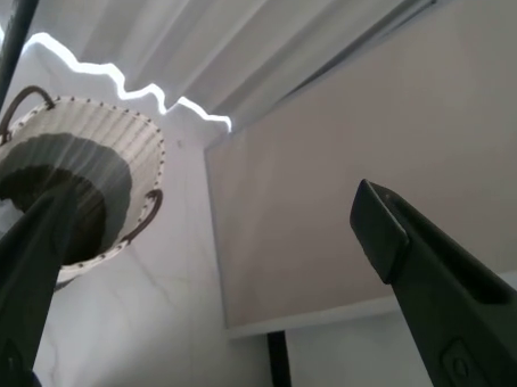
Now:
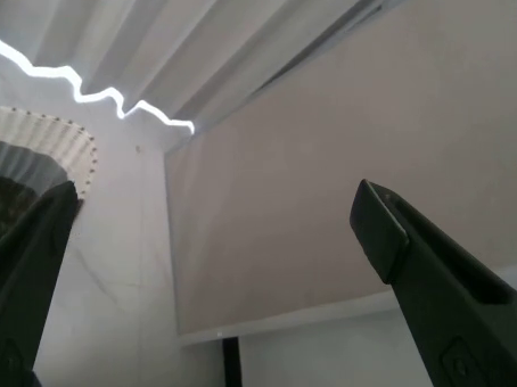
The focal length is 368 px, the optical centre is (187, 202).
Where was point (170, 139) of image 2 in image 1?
[209, 134]
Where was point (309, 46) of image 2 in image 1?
[355, 40]
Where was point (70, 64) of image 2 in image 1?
[113, 61]
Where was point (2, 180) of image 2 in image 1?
[62, 172]
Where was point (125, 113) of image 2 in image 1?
[167, 109]
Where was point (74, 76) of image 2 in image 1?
[117, 73]
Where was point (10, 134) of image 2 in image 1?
[79, 126]
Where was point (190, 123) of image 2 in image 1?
[227, 118]
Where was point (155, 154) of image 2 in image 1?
[195, 149]
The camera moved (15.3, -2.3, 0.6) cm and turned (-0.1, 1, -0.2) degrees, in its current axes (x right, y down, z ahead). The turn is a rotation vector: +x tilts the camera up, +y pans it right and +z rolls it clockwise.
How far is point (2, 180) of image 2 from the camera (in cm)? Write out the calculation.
In image 1: (62, 172)
Lens distortion: small
With the camera's turn undone = (62, 172) rotated by (0.1, -1, 0.2) degrees = (55, 171)
Shift in x = 55 − 2 = 53 px
Pixels from centre = 55 − 187 = -132 px
Depth = (focal length × move right − pixels from centre × move ahead) ÷ shift = (368 × 15.3 − (-132) × 0.6) ÷ 53 = (5630.4 − (-79.2)) ÷ 53 = 5709.6 ÷ 53 = 107.7 cm
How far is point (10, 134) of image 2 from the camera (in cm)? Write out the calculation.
In image 1: (79, 126)
Lens distortion: small
With the camera's turn undone = (79, 126) rotated by (0.1, -1, 0.2) degrees = (72, 125)
Shift in x = 72 − 10 = 62 px
Pixels from centre = 72 − 187 = -115 px
Depth = (focal length × move right − pixels from centre × move ahead) ÷ shift = (368 × 15.3 − (-115) × 0.6) ÷ 62 = (5630.4 − (-69)) ÷ 62 = 5699.4 ÷ 62 = 91.9 cm
